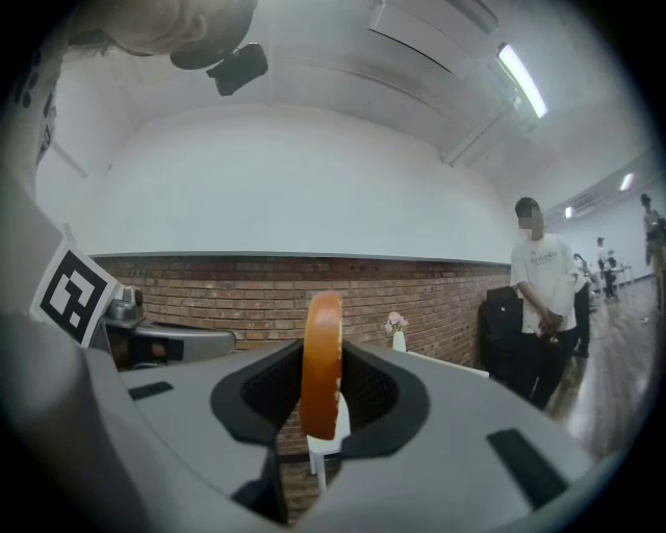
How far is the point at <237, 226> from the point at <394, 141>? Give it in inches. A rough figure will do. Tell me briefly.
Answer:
70 in
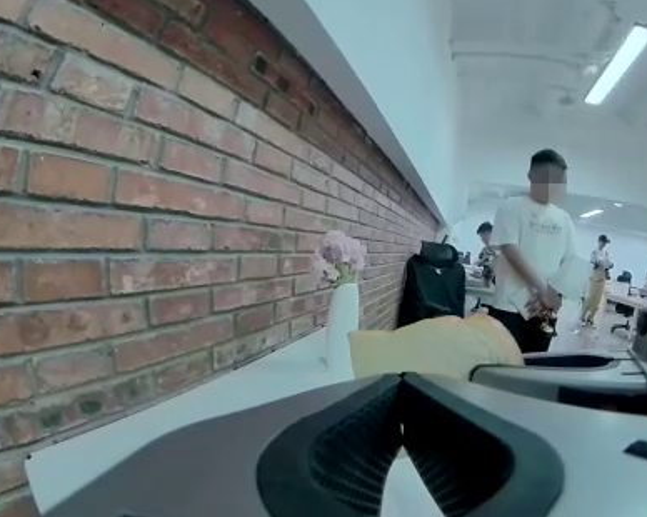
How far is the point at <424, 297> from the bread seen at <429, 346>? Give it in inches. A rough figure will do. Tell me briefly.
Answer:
60 in
